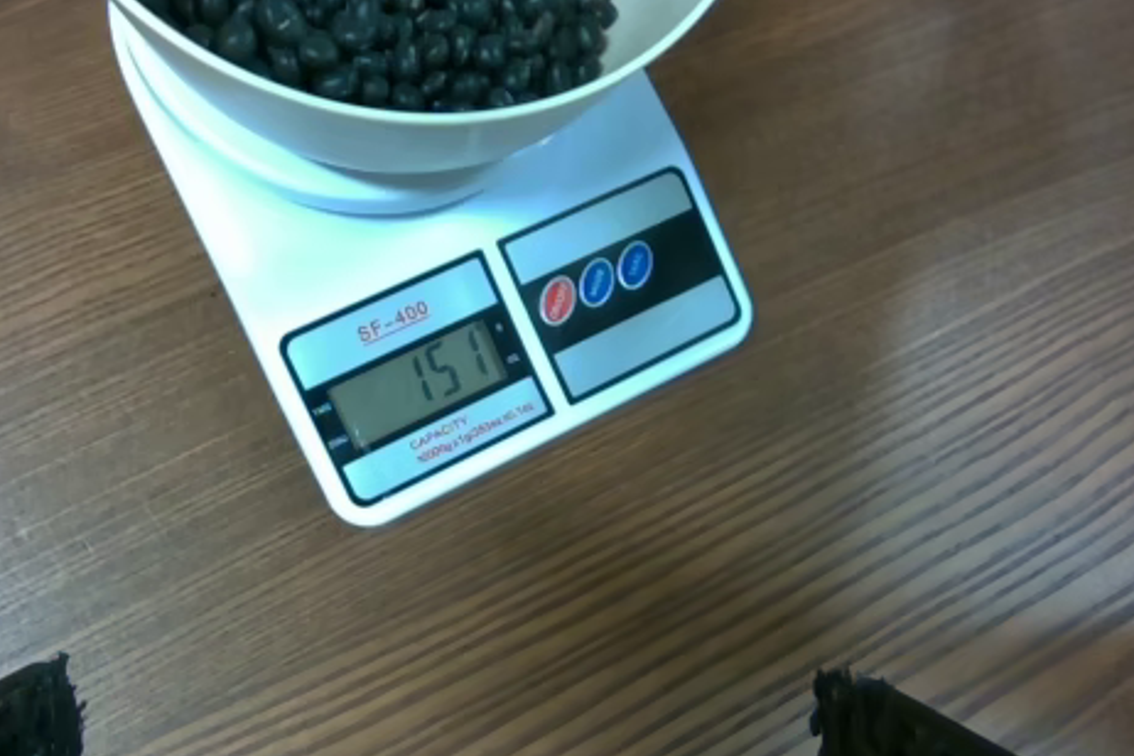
Question: what is distance between the display @ 440,371 and the scale @ 472,303
a: 23 millimetres b: 12 millimetres
Answer: a

Question: Quick question, how long is the display?
a: 51 millimetres b: 107 millimetres c: 225 millimetres d: 474 millimetres
Answer: a

Question: I'm about to grab the display. How wide is it? I need it in mm.
Answer: 21 millimetres

Question: Distance of the display from the lens?
a: 453 millimetres b: 241 millimetres
Answer: b

Question: Is the bowl or is the scale the farther one from the camera?
a: the bowl b: the scale
Answer: b

